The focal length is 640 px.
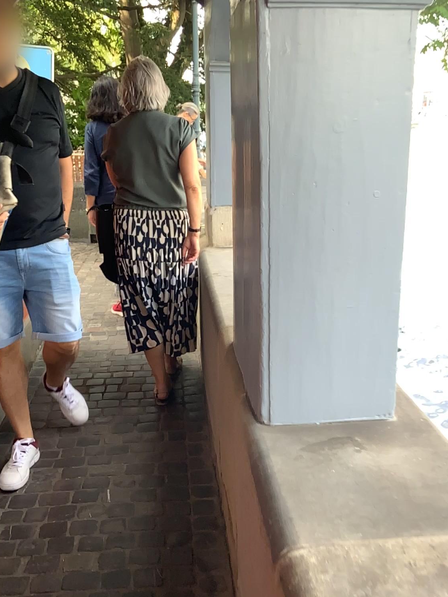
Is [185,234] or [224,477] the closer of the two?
[224,477]

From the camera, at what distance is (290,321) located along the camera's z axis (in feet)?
4.60

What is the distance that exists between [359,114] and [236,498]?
2.86ft

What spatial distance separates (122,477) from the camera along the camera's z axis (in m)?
2.55

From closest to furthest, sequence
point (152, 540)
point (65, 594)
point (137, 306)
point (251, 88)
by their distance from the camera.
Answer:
point (251, 88)
point (65, 594)
point (152, 540)
point (137, 306)

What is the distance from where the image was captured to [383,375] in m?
1.47

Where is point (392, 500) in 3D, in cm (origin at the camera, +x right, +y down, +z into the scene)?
(31, 37, 117)

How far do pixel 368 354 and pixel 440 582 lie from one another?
57 centimetres

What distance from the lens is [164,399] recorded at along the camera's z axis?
129 inches

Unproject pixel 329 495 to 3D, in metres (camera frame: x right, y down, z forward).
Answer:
(0.19, 0.36, 1.19)

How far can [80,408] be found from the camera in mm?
2973

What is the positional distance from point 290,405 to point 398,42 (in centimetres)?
79

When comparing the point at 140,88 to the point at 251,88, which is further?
the point at 140,88

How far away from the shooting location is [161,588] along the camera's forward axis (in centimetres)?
196

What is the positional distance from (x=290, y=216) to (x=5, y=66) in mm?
1511

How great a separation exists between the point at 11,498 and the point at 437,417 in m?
1.64

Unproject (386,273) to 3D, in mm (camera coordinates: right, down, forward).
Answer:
(353, -55, 1400)

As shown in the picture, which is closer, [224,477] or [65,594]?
[224,477]

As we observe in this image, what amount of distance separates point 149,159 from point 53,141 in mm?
633

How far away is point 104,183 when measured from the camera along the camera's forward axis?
2.98 metres

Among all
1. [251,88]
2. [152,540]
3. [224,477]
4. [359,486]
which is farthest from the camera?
[152,540]

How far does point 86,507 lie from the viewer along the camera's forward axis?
7.70ft

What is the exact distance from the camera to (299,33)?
1252 millimetres
